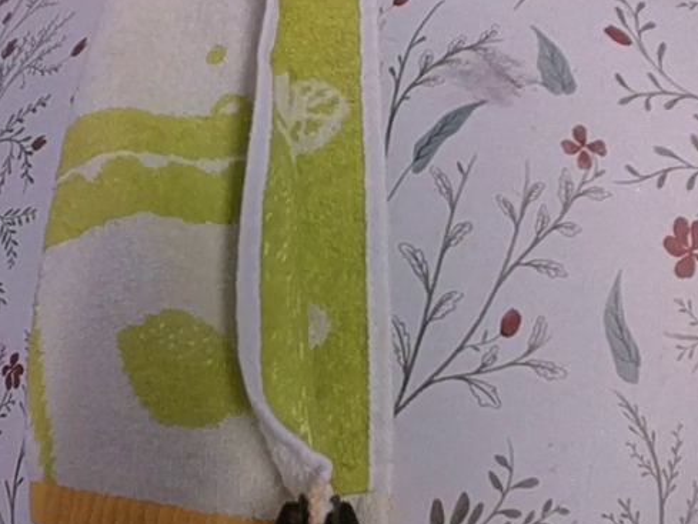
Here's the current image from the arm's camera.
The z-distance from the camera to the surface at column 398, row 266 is 14.4 cm.
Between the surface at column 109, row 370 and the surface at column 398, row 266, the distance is 9.5 cm.
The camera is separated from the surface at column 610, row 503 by 11.2 cm.
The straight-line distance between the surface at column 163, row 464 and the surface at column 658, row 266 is 15.9 cm.
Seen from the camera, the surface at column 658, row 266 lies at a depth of 12.7 cm.
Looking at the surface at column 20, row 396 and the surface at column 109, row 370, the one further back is the surface at column 20, row 396.
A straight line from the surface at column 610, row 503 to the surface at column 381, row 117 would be 13.9 cm long.
